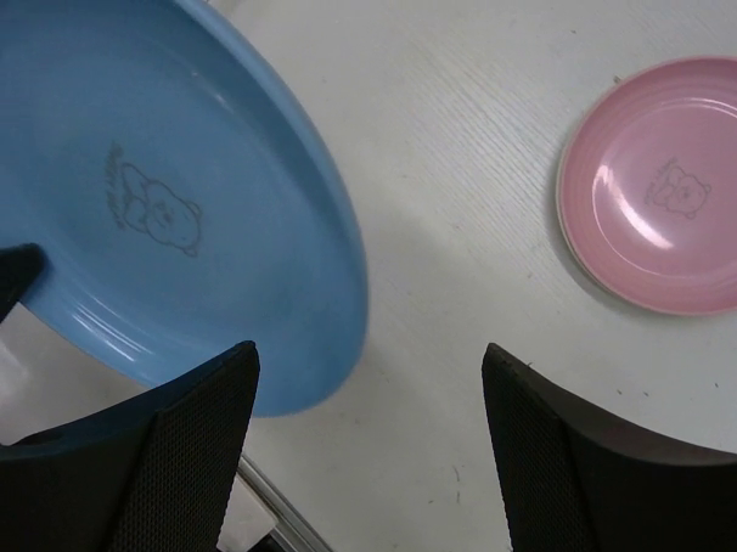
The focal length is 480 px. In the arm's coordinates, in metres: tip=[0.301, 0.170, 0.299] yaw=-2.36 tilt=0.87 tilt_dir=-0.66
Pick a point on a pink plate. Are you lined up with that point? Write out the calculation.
Pink plate: pixel (674, 182)
Where the gripper would land if lowered vertically: (428, 310)
Error right in the image ≈ 0.205 m
Error up in the image ≈ 0.111 m
Image right, in the arm's axes = (cos(yaw), sin(yaw)) = (cos(-2.36), sin(-2.36)) = (-0.710, -0.704)
Image up, in the arm's axes = (-sin(yaw), cos(yaw)) = (0.704, -0.710)
Move = error right × image right + error up × image up = 0.205 × (-0.710, -0.704) + 0.111 × (0.704, -0.710) = (-0.067, -0.223) m
Target = tip + move = (0.301, 0.170) + (-0.067, -0.223) = (0.234, -0.053) m
Distance to move = √((-0.067)² + (-0.223)²) = 0.233 m
Lined up (within 0.02 m)? 0.233 ≥ 0.02, so no
